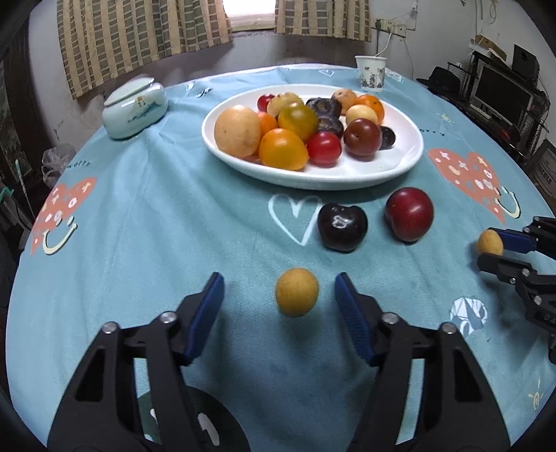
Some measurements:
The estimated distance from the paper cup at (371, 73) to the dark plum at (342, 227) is 40.9 cm.
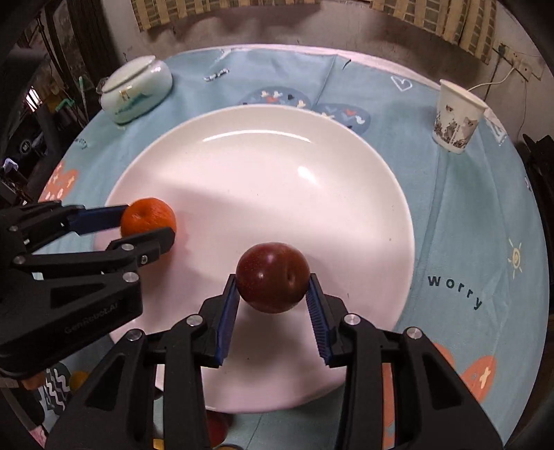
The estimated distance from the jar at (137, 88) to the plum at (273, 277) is 33.6 cm.
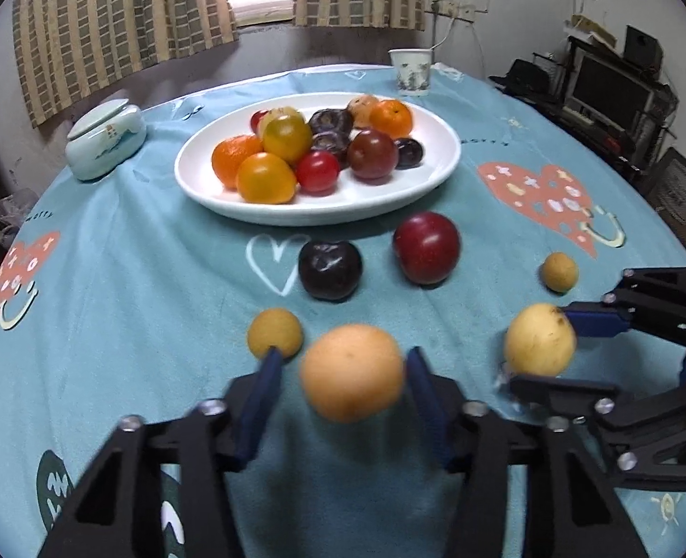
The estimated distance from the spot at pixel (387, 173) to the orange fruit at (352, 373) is 15.9 cm.
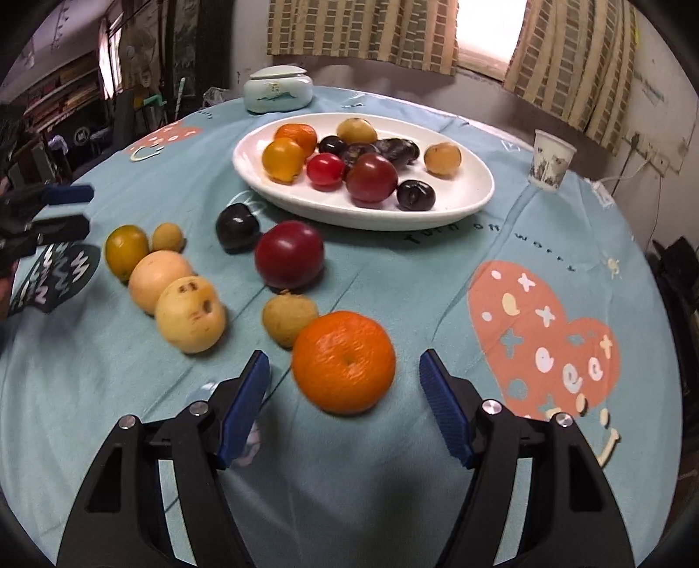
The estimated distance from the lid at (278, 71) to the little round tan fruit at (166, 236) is 40.8 cm.
